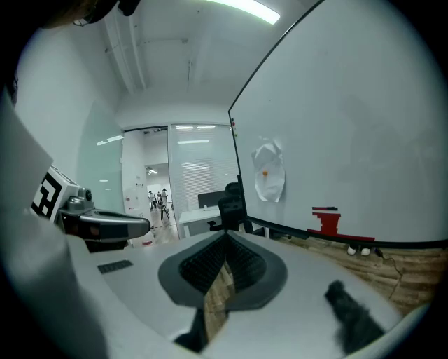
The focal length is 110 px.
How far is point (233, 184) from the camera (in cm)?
112.9
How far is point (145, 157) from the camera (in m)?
3.103
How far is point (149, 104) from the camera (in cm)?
167.6
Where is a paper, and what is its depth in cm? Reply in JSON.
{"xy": [269, 172], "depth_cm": 51.3}
